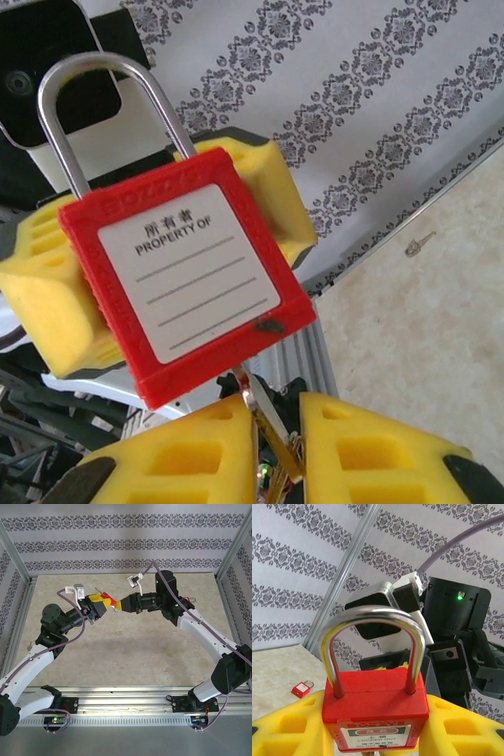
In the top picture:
Q1. Find the gripper displacement, left-right and up-down in the camera view, that aligns it with the key at 253,412.
A1. The sideways and vertical offset from the gripper's axis to the key at 253,412 is 5 millimetres left and 10 millimetres up.

